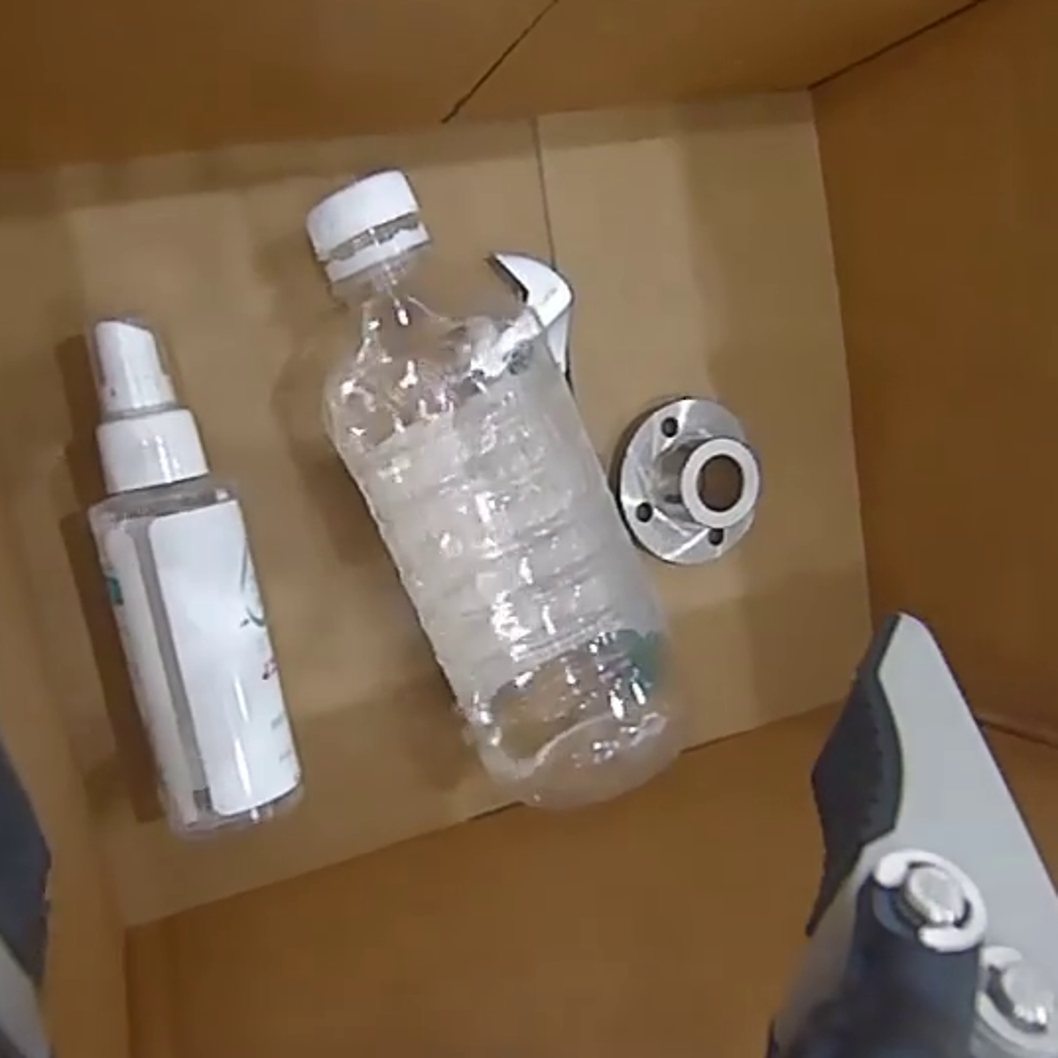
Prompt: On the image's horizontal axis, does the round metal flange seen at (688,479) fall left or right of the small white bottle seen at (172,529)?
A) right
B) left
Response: A)

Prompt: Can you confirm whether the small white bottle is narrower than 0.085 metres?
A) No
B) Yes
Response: B)

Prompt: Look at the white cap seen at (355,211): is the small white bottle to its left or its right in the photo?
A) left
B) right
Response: A)

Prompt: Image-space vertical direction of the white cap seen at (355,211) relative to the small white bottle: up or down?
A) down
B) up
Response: B)

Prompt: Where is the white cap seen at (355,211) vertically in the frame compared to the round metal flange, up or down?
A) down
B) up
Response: B)

